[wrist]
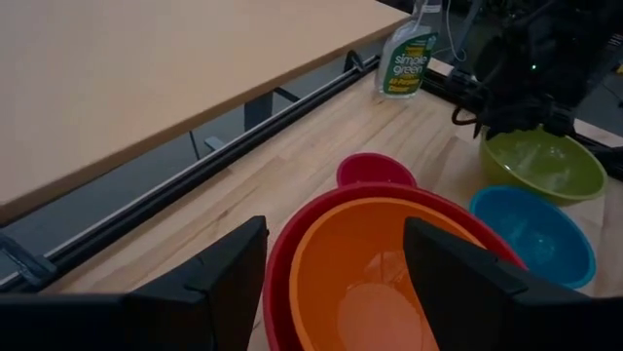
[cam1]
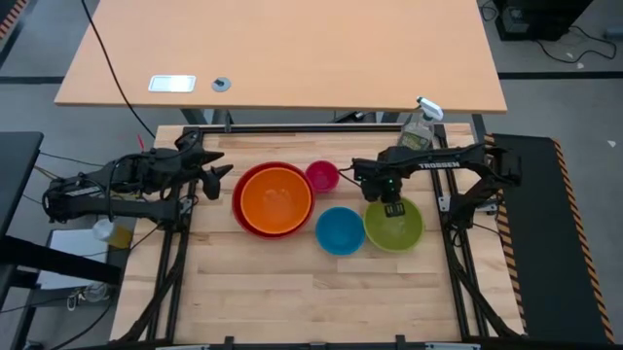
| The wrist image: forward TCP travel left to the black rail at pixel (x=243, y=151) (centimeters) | 40.9 |
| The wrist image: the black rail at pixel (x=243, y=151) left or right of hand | left |
